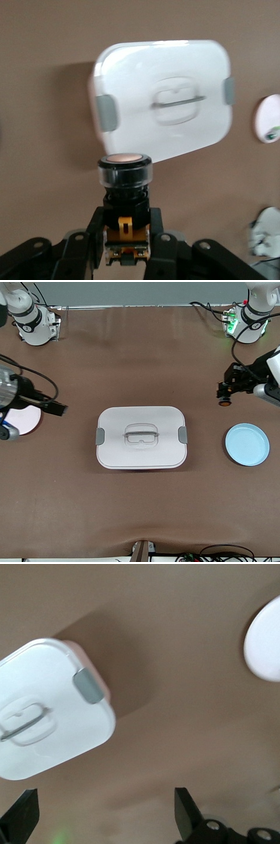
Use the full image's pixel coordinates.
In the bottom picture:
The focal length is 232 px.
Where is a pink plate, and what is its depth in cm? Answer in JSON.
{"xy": [279, 635], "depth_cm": 49.5}
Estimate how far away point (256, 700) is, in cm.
57.0
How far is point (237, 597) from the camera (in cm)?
47.6
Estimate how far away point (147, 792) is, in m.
0.74
